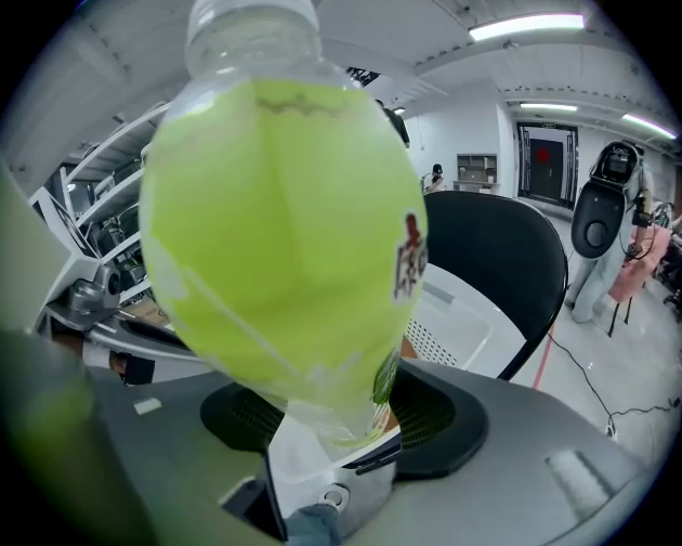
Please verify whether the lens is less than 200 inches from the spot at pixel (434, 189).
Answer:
yep
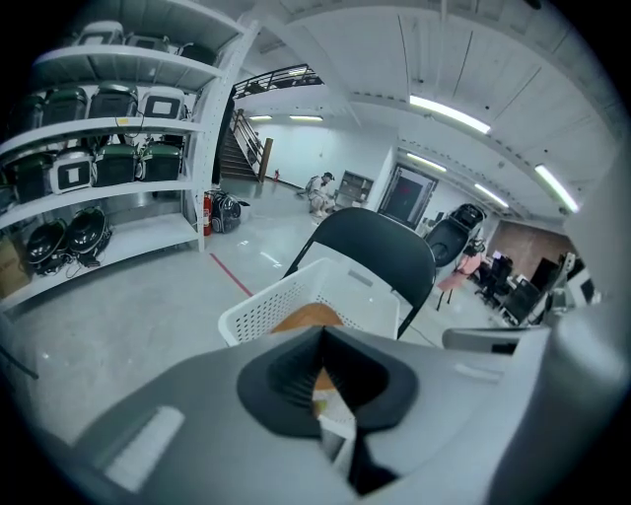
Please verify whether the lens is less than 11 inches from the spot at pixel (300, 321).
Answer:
nope
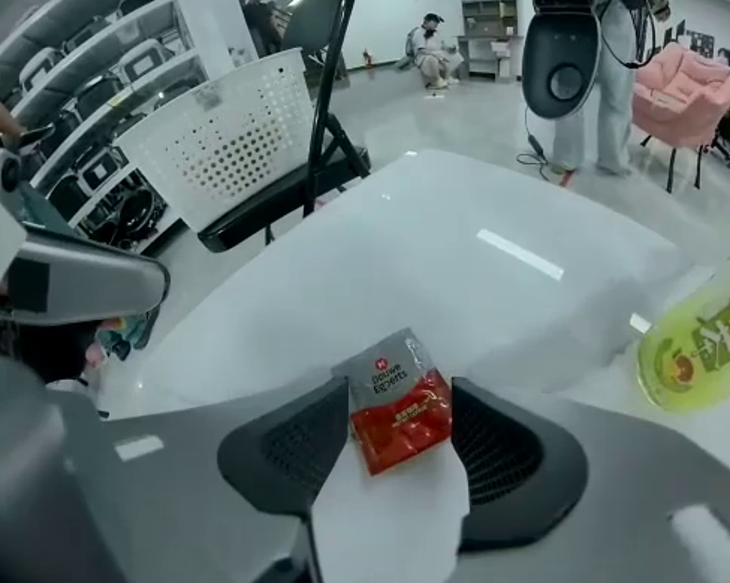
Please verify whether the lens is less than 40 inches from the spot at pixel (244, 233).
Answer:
yep
